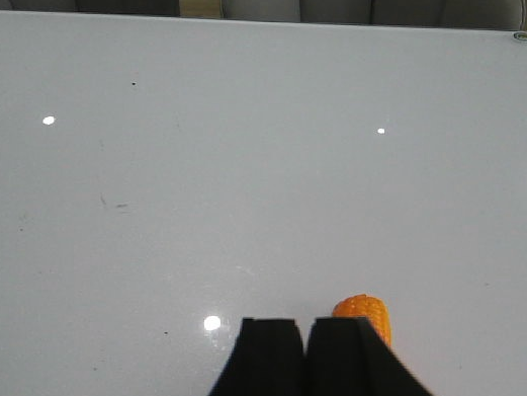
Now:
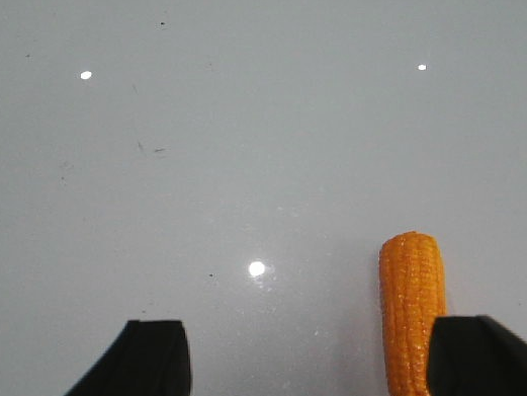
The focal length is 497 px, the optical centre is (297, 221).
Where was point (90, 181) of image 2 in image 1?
[50, 234]
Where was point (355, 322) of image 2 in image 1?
hidden
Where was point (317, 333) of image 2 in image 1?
hidden
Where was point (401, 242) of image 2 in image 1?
[351, 304]
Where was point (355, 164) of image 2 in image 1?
[311, 227]
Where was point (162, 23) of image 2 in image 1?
[133, 84]
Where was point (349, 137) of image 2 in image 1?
[307, 201]
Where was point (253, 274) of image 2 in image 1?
[208, 333]
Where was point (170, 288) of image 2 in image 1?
[124, 343]
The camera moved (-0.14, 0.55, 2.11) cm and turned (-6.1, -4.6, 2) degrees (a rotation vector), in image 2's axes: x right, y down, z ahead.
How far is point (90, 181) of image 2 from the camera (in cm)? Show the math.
Same point in image 1: (50, 234)
Lens distortion: small
Corrected for the turn = (50, 234) rotated by (6.1, 4.6, -2) degrees = (97, 189)
Parallax in y = 189 - 181 = 8 px, too small to triangulate
Estimated depth: about 46.7 cm
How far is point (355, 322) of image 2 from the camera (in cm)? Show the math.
Same point in image 1: hidden, so can't triangulate
Estimated depth: about 36.1 cm
